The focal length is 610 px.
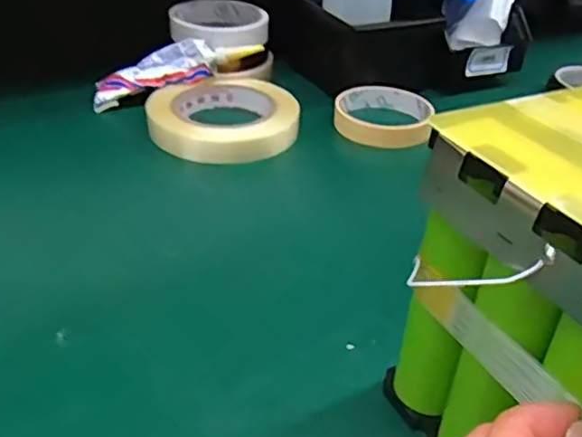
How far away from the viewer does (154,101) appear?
0.49 metres

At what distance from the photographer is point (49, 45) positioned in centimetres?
57.5

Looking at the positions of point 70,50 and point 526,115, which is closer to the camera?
point 526,115

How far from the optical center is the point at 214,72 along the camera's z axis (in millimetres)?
532

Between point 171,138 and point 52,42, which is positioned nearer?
point 171,138

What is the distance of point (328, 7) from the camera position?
54.7 cm

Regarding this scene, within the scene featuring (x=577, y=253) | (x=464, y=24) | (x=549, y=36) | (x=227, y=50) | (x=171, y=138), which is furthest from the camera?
(x=549, y=36)

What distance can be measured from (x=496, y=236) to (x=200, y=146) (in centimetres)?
31.7

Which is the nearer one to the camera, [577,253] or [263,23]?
[577,253]

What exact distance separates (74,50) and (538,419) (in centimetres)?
53.3

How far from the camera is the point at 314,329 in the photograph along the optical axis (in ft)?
1.09

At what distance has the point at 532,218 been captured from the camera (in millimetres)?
181

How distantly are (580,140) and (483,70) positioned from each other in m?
0.41

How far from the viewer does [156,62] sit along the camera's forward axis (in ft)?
1.77

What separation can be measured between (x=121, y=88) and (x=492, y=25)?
0.36 meters

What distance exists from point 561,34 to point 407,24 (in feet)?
0.96

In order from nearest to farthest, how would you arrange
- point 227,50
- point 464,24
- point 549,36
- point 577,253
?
1. point 577,253
2. point 227,50
3. point 464,24
4. point 549,36

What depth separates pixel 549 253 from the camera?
0.17 meters

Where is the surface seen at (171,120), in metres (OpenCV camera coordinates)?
(-0.092, -0.075, 0.477)

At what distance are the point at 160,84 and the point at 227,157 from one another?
0.351 feet

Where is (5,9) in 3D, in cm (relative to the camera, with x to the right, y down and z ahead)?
(-25.0, -18.4, 55.3)

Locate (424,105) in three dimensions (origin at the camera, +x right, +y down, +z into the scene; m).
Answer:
(0.119, -0.101, 0.540)

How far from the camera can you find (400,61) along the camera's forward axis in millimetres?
579
